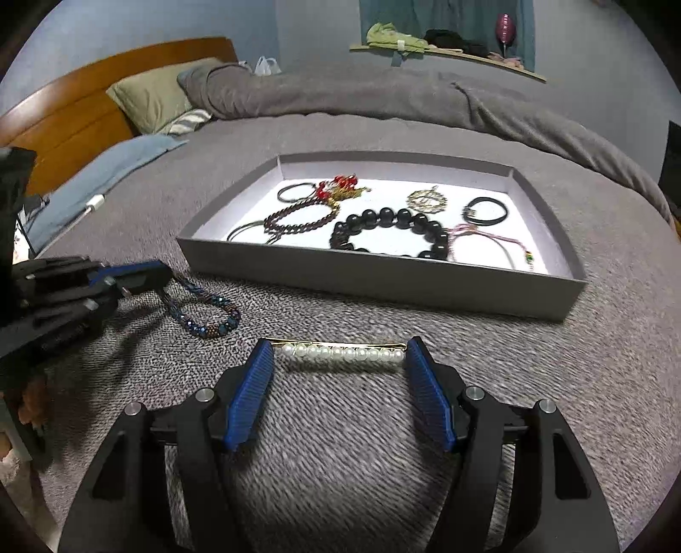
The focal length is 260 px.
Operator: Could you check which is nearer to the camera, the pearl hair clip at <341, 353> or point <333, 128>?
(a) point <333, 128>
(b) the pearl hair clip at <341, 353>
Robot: b
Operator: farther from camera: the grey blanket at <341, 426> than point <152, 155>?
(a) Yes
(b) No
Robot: b
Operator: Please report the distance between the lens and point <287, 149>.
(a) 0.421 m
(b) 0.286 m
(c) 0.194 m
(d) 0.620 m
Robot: a
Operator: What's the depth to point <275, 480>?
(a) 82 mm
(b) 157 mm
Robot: a
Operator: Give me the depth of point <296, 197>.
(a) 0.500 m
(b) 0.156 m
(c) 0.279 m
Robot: c
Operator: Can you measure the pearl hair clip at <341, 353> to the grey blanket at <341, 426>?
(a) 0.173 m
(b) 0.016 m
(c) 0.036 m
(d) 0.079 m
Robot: c
